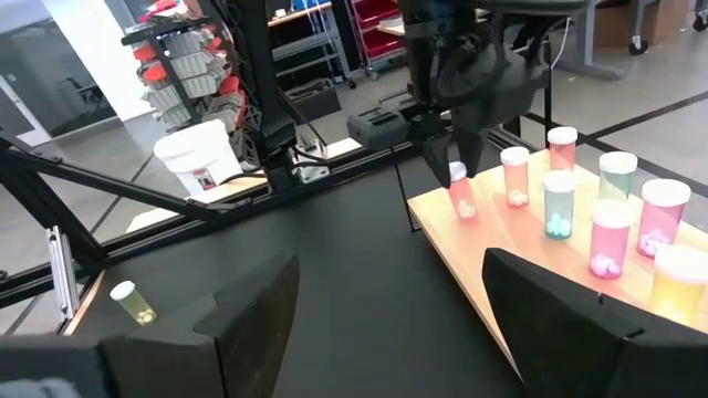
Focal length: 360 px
The camera sees the white cap at (665, 192) at a depth of 260 millimetres.
The camera sees the pink bottle at (613, 216) at a depth of 256 millimetres.
The left/right displacement of the pink bottle at (613, 216) relative to the tool tip is 175 millimetres right.
With respect to the gripper tips, the lateral displacement of the white cap at (665, 192) is 216 millimetres right.
